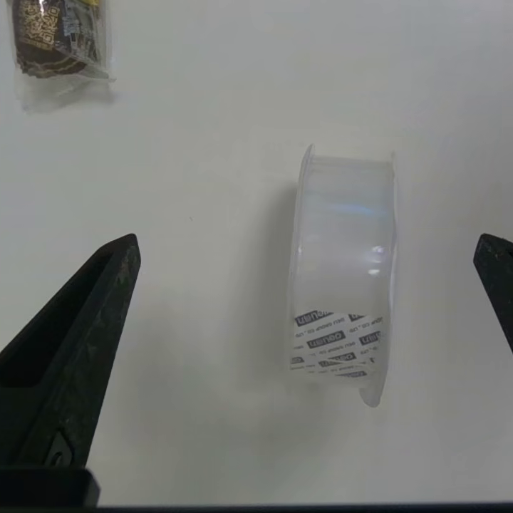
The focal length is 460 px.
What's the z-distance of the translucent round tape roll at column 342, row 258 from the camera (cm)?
Estimated at 15.4 centimeters.
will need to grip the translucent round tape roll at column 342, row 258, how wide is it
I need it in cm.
Roughly 3.4 centimeters.
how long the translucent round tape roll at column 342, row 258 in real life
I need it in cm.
Best guess, 8.5 centimeters.
